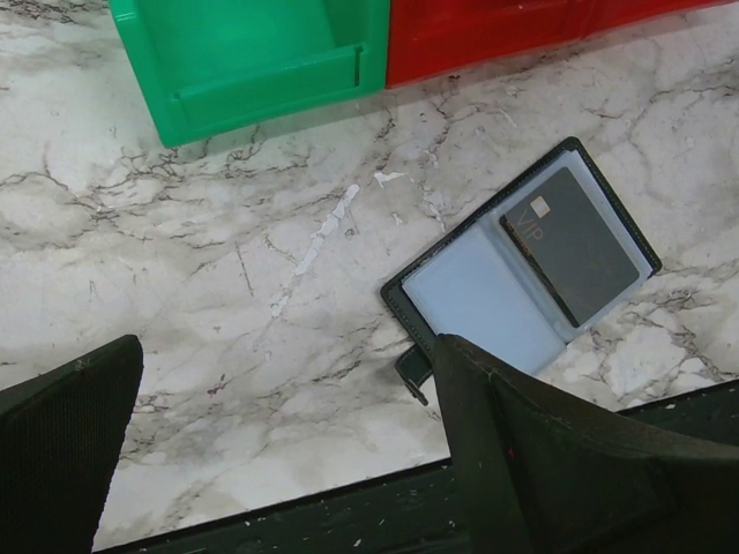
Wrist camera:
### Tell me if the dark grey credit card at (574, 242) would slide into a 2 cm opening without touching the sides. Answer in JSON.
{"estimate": false}

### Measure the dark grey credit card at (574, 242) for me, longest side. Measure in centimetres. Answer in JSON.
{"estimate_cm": 8.5}

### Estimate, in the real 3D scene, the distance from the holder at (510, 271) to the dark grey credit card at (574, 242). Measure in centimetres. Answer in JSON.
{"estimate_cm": 4.2}

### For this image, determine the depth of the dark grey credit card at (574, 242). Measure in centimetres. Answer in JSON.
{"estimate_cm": 30.1}

